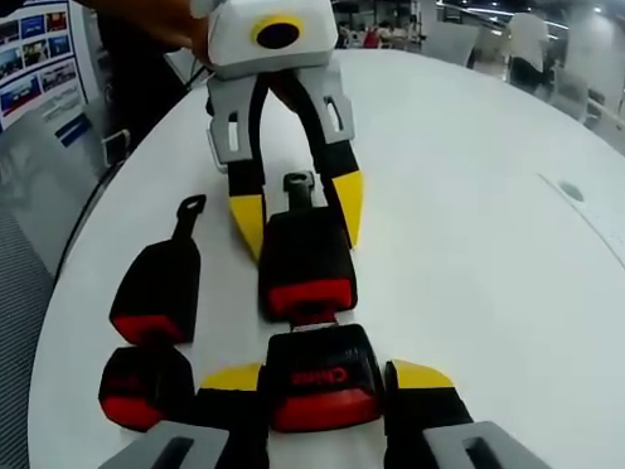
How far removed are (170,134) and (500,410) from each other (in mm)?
624

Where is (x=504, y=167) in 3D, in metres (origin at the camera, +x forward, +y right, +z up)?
(0.273, 0.247, 0.092)

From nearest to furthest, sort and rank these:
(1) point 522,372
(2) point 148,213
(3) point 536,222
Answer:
1. (1) point 522,372
2. (3) point 536,222
3. (2) point 148,213

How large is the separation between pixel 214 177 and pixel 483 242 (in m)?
0.283

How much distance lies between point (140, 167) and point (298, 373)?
0.423m

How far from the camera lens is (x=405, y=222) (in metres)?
0.206

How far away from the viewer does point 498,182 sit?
24.9 cm

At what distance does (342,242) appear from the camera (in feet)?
0.494

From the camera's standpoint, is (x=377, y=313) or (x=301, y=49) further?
(x=377, y=313)

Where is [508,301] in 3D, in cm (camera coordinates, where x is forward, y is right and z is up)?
(14.1, 13.3, -4.3)

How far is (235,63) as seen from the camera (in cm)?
12.2

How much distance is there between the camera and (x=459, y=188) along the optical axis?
9.46 inches

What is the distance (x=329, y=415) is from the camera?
0.088 m

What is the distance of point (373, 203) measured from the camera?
228 mm

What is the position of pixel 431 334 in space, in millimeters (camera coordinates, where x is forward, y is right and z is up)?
(134, 68, -56)

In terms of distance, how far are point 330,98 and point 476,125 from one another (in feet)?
1.177

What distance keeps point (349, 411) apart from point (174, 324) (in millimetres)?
99

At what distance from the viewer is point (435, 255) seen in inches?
7.01

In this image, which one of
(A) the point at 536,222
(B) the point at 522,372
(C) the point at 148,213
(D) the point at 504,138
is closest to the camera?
(B) the point at 522,372

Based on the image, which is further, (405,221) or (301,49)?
(405,221)

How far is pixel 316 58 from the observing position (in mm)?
132

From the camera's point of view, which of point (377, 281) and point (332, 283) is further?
point (377, 281)

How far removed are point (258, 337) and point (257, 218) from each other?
0.073 metres
